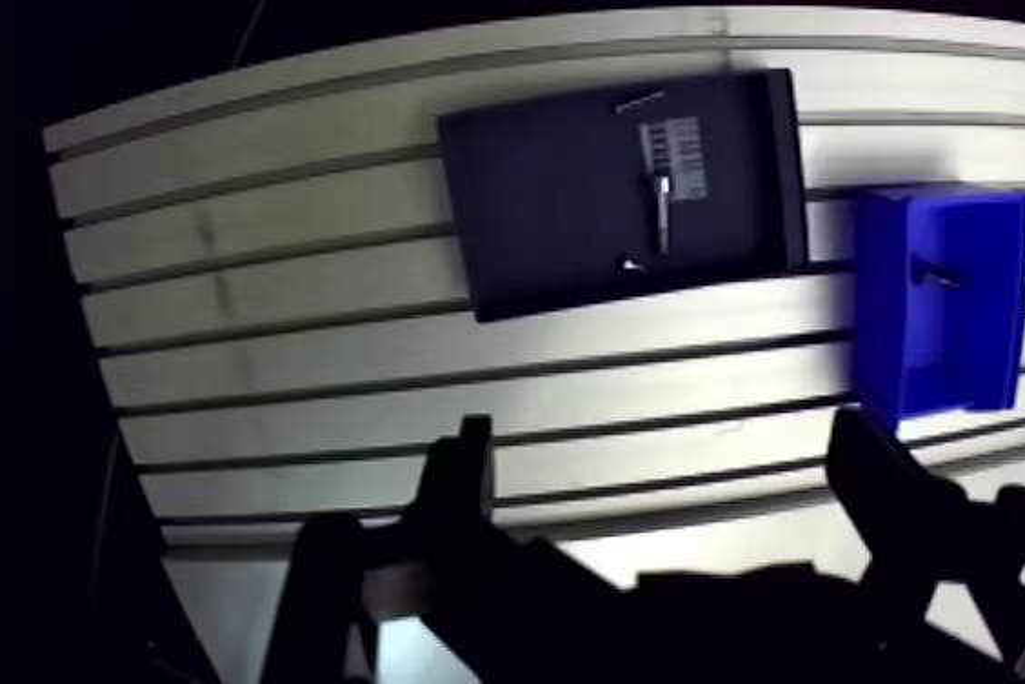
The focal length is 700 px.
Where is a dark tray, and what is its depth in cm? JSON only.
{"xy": [551, 157], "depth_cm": 40.7}
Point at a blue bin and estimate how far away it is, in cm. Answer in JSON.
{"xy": [942, 235], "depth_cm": 43.1}
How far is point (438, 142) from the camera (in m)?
0.38
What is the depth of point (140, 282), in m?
0.44
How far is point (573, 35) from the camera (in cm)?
38.6
